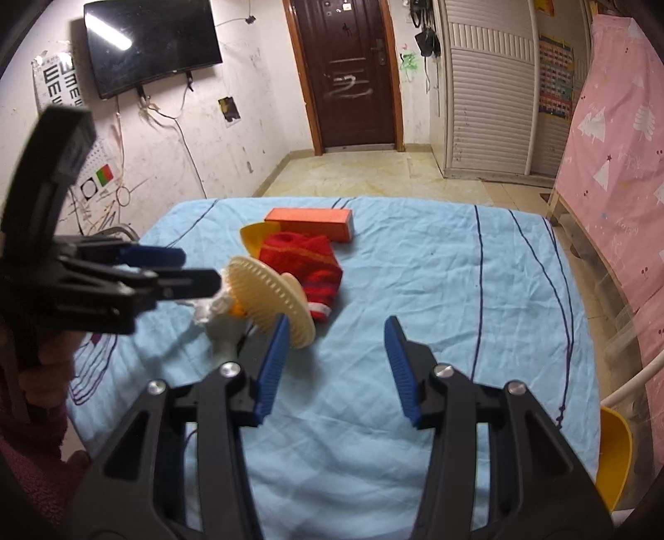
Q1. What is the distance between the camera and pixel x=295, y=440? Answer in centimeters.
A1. 12.5 centimeters.

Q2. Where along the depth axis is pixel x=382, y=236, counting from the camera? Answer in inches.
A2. 9.7 inches.

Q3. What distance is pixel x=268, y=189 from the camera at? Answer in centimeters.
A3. 208.4 centimeters.

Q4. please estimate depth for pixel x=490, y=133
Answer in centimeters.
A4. 144.3 centimeters.

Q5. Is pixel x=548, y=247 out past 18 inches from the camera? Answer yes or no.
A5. No.

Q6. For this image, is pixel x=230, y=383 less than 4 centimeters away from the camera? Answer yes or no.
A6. No.

